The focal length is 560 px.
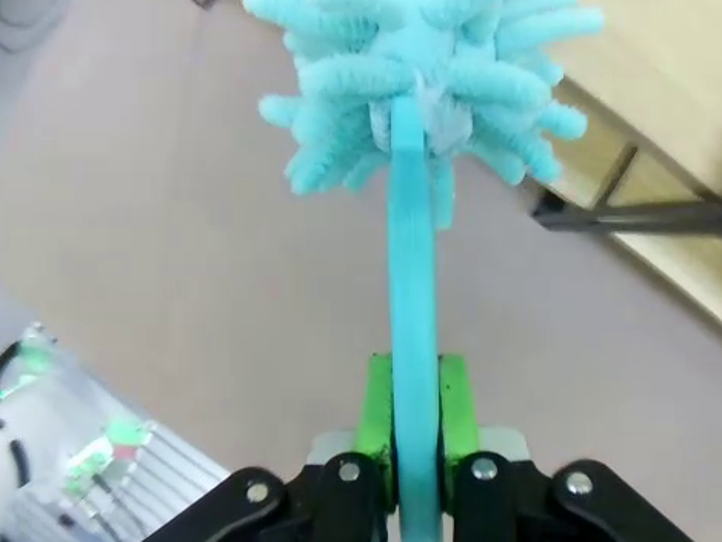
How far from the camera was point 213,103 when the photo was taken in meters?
0.531

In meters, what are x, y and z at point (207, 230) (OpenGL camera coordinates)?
(-0.154, 0.040, -0.542)

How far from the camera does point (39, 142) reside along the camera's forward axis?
0.556 m

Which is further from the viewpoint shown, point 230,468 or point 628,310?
point 230,468

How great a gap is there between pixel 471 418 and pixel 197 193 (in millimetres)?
477

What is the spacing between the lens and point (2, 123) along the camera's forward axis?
1515 mm

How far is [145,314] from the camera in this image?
0.557 m

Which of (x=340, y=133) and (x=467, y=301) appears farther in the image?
(x=467, y=301)

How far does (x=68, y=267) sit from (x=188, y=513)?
21.88 inches

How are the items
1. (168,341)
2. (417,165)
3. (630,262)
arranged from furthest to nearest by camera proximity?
1. (168,341)
2. (630,262)
3. (417,165)

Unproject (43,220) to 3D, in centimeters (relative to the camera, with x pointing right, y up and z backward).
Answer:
(-36.3, 5.5, -56.3)

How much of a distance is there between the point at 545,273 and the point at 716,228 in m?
0.338

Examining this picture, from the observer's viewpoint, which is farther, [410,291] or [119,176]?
[119,176]

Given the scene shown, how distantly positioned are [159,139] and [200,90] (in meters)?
0.066

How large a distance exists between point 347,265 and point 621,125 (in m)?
0.372

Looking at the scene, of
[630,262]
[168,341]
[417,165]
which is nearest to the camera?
[417,165]

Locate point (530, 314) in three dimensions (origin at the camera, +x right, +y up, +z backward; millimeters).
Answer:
(162, -43, -516)

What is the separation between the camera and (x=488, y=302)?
0.519 m

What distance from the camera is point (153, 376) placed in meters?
0.562

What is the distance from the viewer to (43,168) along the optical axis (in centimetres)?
55.8

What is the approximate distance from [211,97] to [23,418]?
1.462ft

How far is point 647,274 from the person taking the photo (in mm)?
499

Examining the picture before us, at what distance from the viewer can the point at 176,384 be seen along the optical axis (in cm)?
56.0
